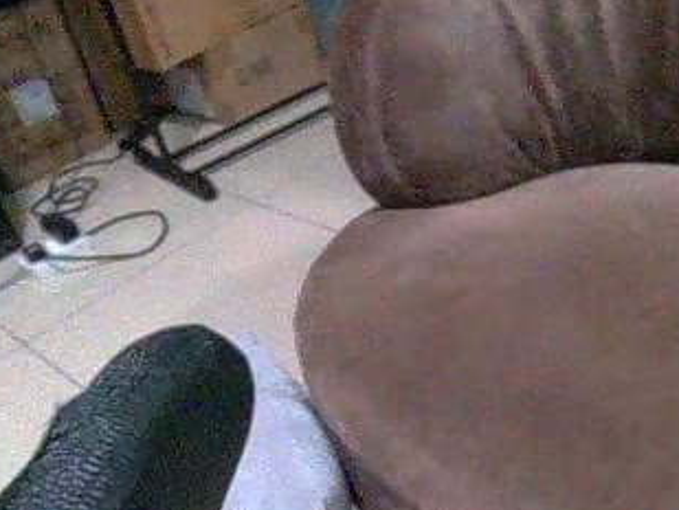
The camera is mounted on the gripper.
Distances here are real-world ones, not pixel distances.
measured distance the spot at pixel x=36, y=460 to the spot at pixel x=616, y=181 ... 95 cm
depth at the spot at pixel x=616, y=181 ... 96 cm
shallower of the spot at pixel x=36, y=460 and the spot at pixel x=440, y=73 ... the spot at pixel x=36, y=460
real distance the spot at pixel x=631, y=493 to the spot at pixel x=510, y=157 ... 50 cm
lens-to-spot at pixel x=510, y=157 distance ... 101 cm
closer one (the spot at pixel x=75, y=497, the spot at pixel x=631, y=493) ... the spot at pixel x=75, y=497
